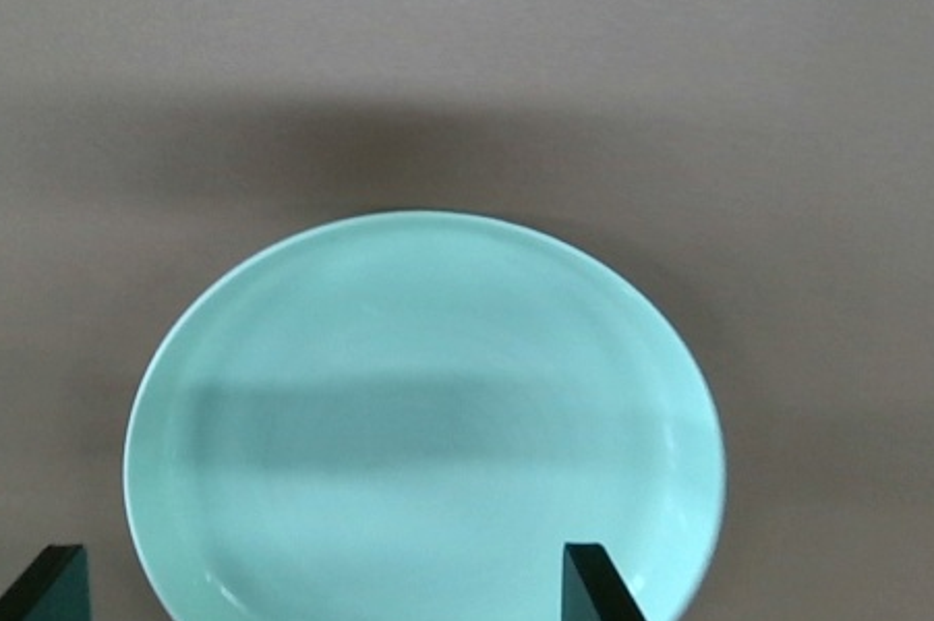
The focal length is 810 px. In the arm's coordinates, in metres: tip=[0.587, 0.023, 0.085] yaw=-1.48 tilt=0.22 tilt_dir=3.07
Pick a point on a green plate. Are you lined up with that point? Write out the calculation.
Green plate: at (404, 404)
Going straight down, the gripper lands at: (354, 366)
Offset right in the image ≈ 0.016 m
Offset up in the image ≈ -0.013 m
Image right, in the arm's axes = (cos(yaw), sin(yaw)) = (cos(-1.48), sin(-1.48)) = (0.091, -0.996)
Image up, in the arm's axes = (-sin(yaw), cos(yaw)) = (0.996, 0.091)
Move = offset right * image right + offset up * image up = 0.016 * (0.091, -0.996) + (-0.013) * (0.996, 0.091) = (-0.011, -0.017) m
Target = tip + move = (0.587, 0.023) + (-0.011, -0.017) = (0.576, 0.006) m
Distance to move = sqrt((-0.011)^2 + (-0.017)^2) = 0.02025 m
Lined up (within 0.02 m)? 0.02025 >= 0.02, so no
